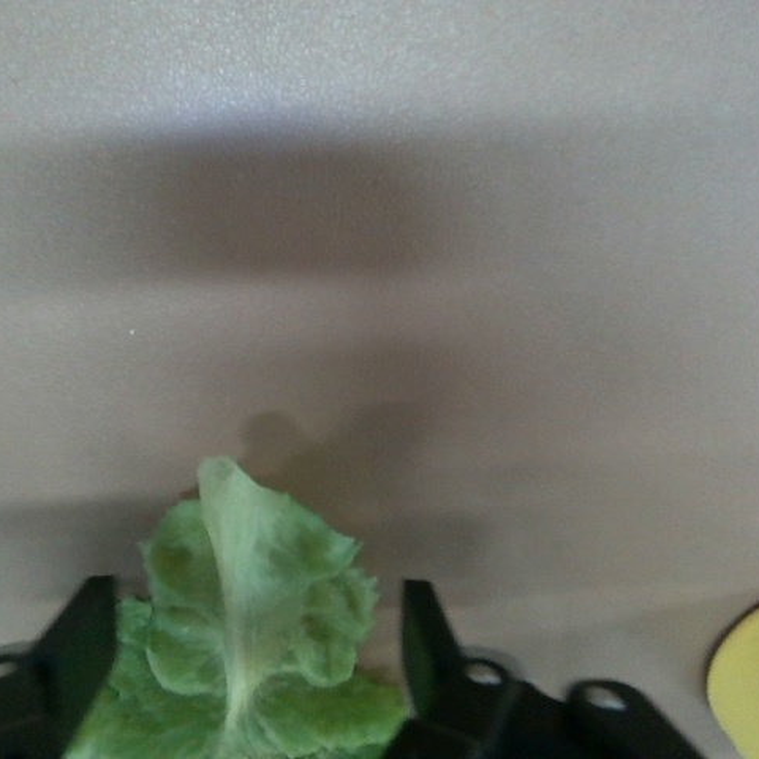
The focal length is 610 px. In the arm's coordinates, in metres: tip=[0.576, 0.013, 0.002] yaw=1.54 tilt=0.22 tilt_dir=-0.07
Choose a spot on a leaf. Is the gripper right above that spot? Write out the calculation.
Leaf: pixel (245, 626)
Going straight down, the gripper lands at: (264, 604)
Error right in the image ≈ -0.003 m
Error up in the image ≈ 0.005 m, ignoring height (the point only appears below the landing spot because of the viewpoint)
Image right, in the arm's axes = (cos(yaw), sin(yaw)) = (cos(1.54), sin(1.54)) = (0.031, 1.000)
Image up, in the arm's axes = (-sin(yaw), cos(yaw)) = (-1.000, 0.031)
Move = error right × image right + error up × image up = -0.003 × (0.031, 1.000) + 0.005 × (-1.000, 0.031) = (-0.005, -0.003) m
New position = tip + move = (0.576, 0.013) + (-0.005, -0.003) = (0.571, 0.010) m
Distance to move = √((-0.005)² + (-0.003)²) = 0.006 m
Lined up (within 0.02 m)? 0.006 < 0.02, so yes
